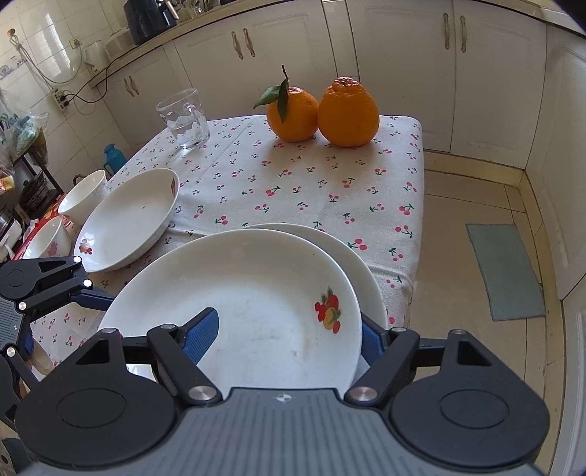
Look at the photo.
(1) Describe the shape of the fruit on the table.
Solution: The fruits are round, roughly like balls.
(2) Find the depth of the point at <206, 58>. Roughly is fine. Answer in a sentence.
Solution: The camera sees the point at <206, 58> at a depth of 996 millimeters.
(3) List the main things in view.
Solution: plates, two oranges, a clear glass, a white bowl, cups, a table, cabinets, a gripper
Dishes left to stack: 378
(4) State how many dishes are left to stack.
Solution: There are 378 dishes left to stack.
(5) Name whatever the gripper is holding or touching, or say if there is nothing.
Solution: a white plate
